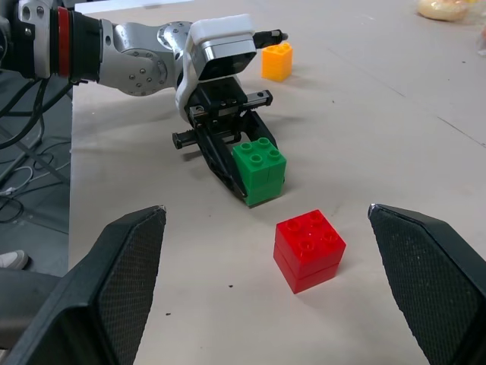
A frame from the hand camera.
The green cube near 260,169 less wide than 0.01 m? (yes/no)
No.
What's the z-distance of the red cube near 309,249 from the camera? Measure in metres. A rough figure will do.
The red cube near 309,249 lies at roughly 0.17 m from the camera.
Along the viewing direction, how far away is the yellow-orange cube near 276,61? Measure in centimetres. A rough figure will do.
The camera is separated from the yellow-orange cube near 276,61 by 36 cm.
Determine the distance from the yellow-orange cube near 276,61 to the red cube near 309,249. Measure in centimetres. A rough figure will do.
The 3D distance between the yellow-orange cube near 276,61 and the red cube near 309,249 comes to 27 cm.
